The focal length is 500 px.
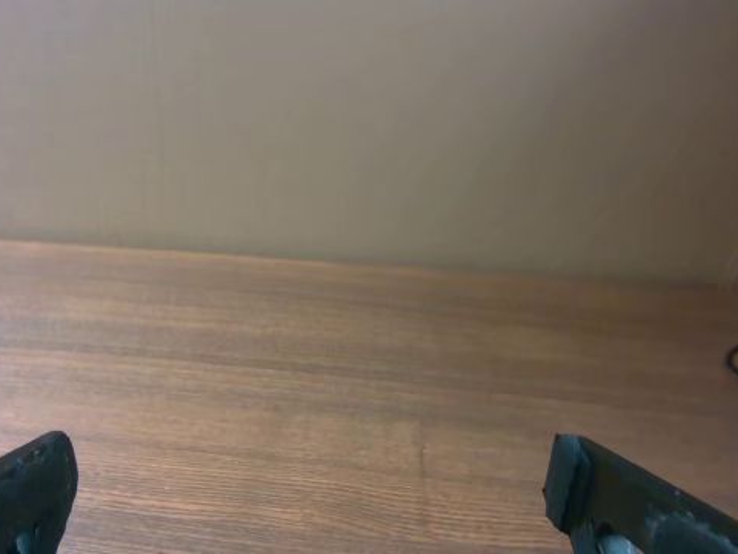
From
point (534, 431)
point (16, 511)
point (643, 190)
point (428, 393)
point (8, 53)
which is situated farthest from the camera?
point (643, 190)

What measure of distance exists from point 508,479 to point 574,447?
0.28 m

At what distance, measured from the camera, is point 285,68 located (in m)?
0.55

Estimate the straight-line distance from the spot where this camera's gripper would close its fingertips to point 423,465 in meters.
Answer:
0.27

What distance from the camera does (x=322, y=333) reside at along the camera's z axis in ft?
1.58

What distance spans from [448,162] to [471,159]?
2.7 cm

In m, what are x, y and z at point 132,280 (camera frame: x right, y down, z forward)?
(-0.268, 0.004, 0.543)

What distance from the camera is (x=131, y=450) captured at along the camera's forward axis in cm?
32.4

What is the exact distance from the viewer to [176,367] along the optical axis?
16.16 inches

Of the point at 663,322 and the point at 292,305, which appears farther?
the point at 663,322

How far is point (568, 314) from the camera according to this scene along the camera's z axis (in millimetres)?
571

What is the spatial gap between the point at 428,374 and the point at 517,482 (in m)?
0.12

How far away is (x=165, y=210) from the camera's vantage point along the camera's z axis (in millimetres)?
615

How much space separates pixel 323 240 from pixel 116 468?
0.39 meters

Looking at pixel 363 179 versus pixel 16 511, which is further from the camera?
pixel 363 179

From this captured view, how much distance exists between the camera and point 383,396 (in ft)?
1.34

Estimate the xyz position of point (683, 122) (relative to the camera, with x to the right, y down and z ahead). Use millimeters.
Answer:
(354, -175, 597)

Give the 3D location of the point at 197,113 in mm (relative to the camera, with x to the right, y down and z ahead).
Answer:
(-201, -192, 566)

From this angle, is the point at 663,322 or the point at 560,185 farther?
the point at 560,185

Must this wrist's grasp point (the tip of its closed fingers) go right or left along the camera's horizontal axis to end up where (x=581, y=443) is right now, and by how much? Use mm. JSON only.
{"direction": "right", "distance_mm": 47}

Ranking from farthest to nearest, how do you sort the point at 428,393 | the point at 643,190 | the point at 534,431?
the point at 643,190 > the point at 428,393 > the point at 534,431

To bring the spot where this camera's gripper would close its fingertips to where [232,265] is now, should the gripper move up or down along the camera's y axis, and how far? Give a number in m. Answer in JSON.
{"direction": "up", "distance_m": 0.049}

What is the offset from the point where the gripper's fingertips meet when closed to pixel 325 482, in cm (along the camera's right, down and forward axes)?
(-1.9, 9.8, 22.7)

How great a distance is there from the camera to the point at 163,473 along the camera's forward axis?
311 mm

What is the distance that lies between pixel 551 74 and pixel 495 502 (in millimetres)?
455

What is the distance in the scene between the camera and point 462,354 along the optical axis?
1.559 feet

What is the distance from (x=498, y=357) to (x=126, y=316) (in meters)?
0.36
